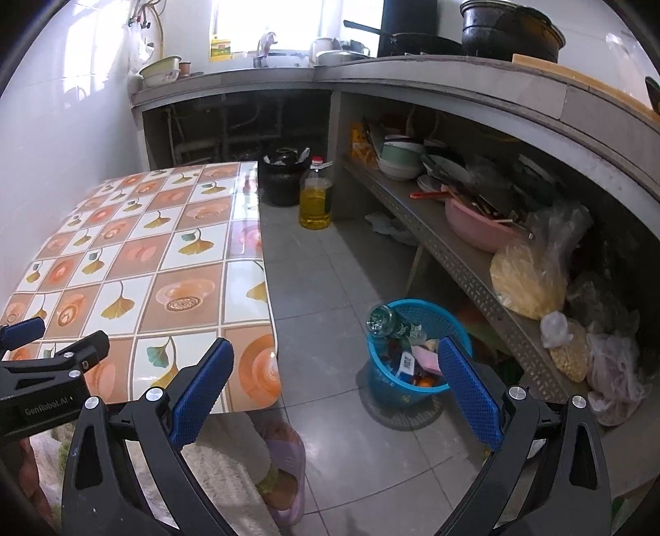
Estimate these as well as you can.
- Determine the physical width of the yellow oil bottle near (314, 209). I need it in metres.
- Approx. 0.145 metres
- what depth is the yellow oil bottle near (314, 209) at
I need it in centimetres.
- Approx. 114.7 centimetres
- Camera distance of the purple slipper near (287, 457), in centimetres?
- Approx. 43.3 centimetres
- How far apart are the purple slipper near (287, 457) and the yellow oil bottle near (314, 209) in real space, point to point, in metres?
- Approx. 0.995 metres
